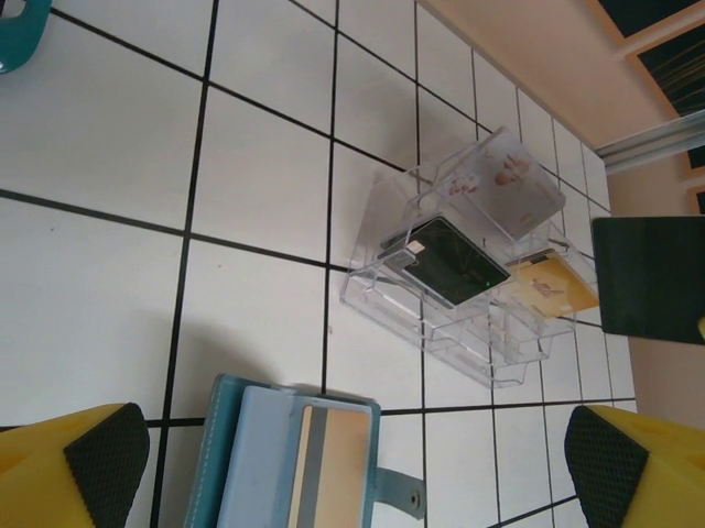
Q1. Scanning the image left to right, which of the dark card near (x=650, y=281) or the yellowish credit card near (x=331, y=462) would the arm reach last?
A1. The dark card

Q2. Would turning the camera left swing it toward or away from the dark card near (x=650, y=281)?
A2. Away from

